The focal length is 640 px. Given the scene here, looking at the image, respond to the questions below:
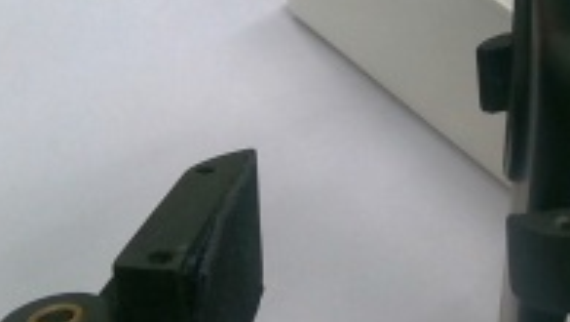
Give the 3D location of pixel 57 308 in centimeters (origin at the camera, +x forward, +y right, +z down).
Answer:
(7.4, -2.5, 1.7)

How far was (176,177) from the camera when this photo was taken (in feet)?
1.022

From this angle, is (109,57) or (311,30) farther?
(311,30)

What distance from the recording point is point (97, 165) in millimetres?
307

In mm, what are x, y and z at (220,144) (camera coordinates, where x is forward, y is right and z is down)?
(331, -31, -8)

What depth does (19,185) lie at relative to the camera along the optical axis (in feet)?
0.959

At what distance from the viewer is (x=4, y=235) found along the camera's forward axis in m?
0.274

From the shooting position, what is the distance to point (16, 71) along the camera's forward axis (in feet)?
1.105

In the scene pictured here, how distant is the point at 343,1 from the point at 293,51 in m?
0.043

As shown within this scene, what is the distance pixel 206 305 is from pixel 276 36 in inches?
13.20

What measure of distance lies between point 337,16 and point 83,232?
19.4cm

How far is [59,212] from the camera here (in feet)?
0.940

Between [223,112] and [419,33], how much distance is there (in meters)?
0.114

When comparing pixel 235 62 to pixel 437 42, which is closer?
pixel 437 42

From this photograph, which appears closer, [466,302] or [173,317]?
[173,317]

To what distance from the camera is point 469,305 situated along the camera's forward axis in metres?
0.292

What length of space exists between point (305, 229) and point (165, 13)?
168 millimetres

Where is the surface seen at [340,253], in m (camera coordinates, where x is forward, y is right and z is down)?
(0.299, 0.027, 0.044)

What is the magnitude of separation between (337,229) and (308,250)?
20mm

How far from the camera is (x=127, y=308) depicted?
2.92 inches

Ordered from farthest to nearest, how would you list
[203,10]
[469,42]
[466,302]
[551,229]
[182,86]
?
[203,10] → [182,86] → [469,42] → [466,302] → [551,229]

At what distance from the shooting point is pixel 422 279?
29.7cm

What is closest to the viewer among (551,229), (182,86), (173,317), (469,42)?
(173,317)
